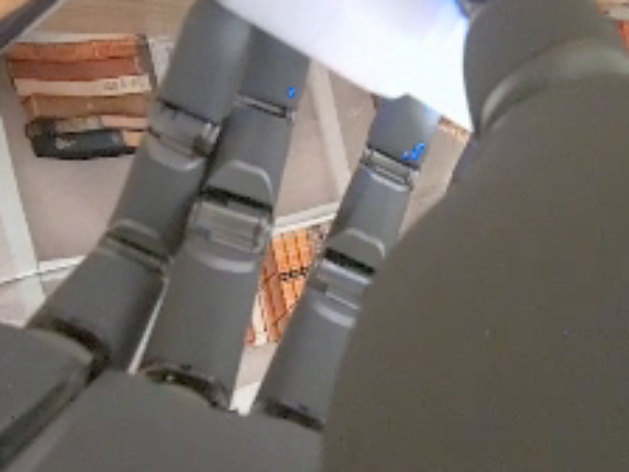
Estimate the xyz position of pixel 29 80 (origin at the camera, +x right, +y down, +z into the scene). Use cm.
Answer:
(-25.9, -13.0, 59.0)

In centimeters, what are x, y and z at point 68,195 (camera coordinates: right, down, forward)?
(-22.8, -3.3, 59.6)

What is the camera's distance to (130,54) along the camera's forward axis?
64.1 centimetres

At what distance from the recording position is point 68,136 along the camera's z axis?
598mm

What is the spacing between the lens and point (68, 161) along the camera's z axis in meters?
0.597

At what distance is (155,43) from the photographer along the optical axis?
65.0 centimetres

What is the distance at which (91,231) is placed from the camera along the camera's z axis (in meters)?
0.604

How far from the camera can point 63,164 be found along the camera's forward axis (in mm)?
593

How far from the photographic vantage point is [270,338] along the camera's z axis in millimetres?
680

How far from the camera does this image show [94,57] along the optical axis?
2.054 feet

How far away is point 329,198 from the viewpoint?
28.82 inches
